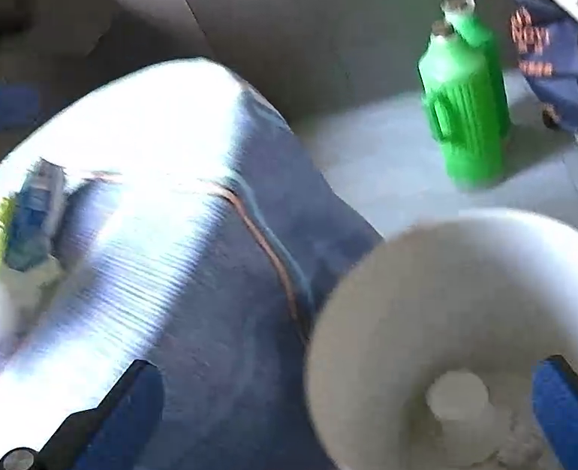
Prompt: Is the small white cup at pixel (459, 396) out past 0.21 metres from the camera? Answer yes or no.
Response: Yes.

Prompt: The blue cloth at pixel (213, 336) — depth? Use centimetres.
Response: 22.5 centimetres.

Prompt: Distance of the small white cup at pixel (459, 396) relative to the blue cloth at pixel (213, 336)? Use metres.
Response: roughly 0.200 metres

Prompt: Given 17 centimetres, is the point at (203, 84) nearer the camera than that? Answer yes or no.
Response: No.

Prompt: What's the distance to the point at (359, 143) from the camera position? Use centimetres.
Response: About 115.0 centimetres.

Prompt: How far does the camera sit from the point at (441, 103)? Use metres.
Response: It's 0.783 metres away.

